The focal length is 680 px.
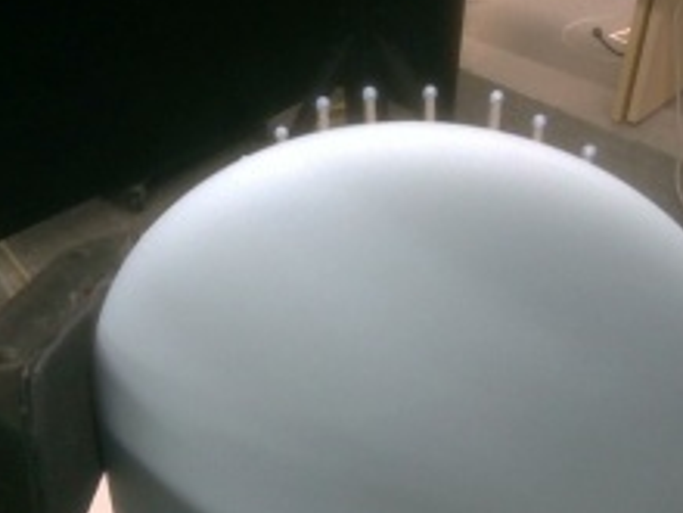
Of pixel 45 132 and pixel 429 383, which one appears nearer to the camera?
pixel 429 383

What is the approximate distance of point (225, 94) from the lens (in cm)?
132.4

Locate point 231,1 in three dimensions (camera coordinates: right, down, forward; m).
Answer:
(-0.207, -0.478, 1.239)

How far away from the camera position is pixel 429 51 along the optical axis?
4.720 ft

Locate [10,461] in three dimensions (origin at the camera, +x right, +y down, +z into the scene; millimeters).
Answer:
(-35, 22, 72)

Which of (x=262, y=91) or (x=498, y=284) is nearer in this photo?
(x=498, y=284)

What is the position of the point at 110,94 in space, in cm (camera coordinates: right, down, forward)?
(-39.5, -27.6, 112.8)

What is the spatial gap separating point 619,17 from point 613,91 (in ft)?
1.694

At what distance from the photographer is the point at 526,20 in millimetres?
2267

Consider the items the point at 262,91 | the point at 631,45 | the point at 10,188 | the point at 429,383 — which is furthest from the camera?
the point at 631,45

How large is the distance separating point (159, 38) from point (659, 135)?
126.4 centimetres

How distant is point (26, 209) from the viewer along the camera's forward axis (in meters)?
1.091

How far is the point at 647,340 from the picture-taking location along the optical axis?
74mm

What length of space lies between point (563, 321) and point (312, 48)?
1.437m

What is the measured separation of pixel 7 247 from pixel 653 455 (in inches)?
64.27

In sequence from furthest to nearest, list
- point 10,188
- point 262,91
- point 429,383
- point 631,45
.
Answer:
point 631,45 → point 262,91 → point 10,188 → point 429,383

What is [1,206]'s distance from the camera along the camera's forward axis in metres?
1.054

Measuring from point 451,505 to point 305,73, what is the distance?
1.451m

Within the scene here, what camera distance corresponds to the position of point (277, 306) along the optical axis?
2.91 inches

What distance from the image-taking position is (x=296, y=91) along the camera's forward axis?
1.465m

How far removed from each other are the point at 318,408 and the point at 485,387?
0.059 ft

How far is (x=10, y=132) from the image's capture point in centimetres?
101.4

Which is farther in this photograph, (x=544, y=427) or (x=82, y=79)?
(x=82, y=79)
